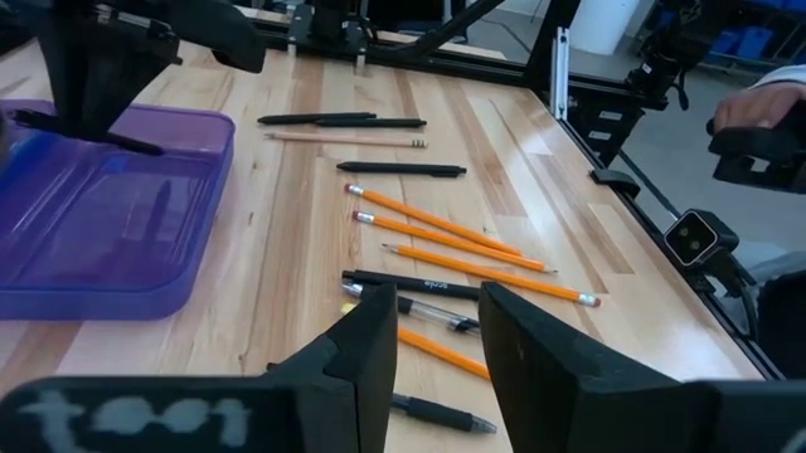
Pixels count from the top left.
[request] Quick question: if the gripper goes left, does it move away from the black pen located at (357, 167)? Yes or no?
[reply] No
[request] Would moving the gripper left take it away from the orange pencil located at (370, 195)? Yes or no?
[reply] No
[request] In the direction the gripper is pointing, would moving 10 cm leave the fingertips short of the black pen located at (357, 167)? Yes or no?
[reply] Yes
